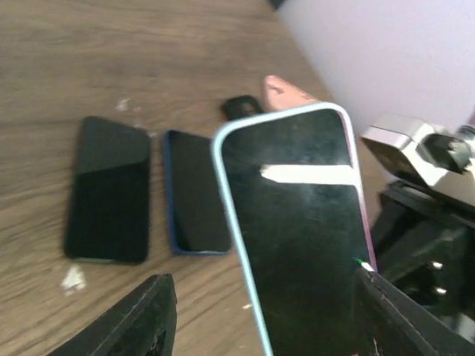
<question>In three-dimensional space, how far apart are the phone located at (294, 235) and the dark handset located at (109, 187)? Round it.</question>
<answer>8 in</answer>
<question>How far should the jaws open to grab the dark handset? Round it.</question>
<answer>3 in</answer>
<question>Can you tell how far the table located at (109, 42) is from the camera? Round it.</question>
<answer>17 in</answer>
